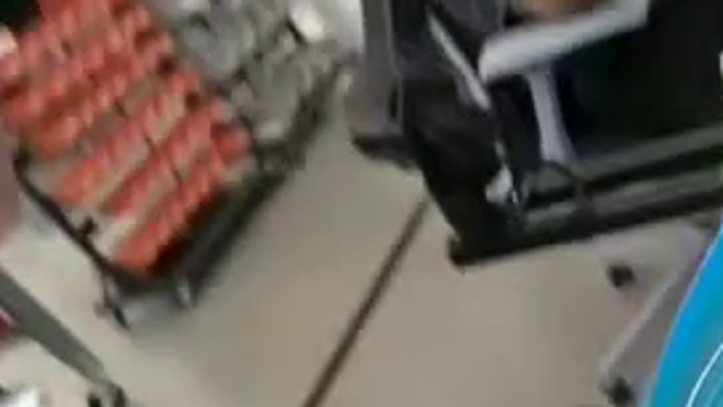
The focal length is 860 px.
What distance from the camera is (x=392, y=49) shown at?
568 mm

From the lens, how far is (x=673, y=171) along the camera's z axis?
56.9cm

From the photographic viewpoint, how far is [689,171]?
558 millimetres

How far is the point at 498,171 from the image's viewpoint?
0.606 m

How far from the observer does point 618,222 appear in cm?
57.5

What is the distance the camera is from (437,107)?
57.2cm
